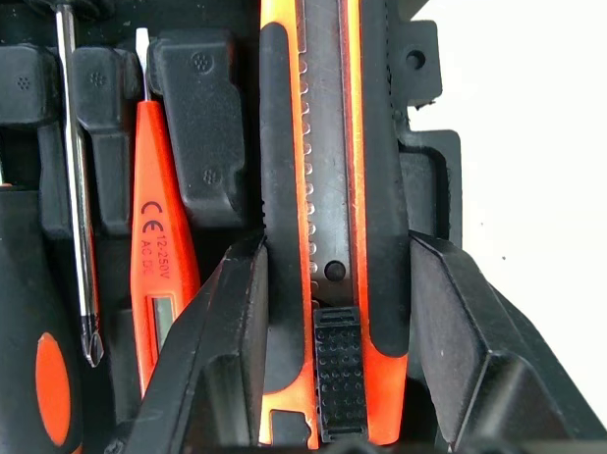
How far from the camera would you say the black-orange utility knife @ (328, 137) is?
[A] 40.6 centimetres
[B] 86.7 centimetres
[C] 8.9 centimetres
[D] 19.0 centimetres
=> C
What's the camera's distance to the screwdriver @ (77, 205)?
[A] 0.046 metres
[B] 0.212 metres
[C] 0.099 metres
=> C
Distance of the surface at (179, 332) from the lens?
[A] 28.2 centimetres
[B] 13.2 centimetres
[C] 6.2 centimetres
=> C
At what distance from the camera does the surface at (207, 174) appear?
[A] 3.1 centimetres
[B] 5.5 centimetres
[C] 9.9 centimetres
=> C
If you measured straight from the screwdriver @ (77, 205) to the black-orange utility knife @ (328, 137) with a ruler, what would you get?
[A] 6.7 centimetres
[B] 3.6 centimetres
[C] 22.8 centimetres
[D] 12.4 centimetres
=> A
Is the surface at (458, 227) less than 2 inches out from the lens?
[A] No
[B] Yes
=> A
